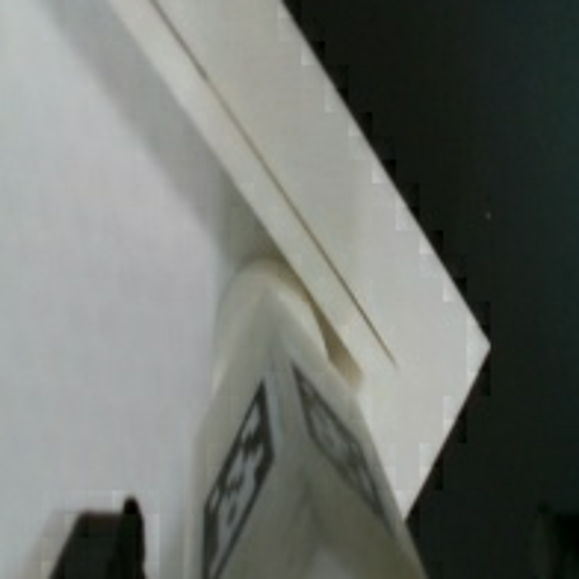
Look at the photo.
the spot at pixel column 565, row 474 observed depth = 176 millimeters
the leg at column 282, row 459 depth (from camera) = 73 millimeters
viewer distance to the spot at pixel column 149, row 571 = 157 millimeters
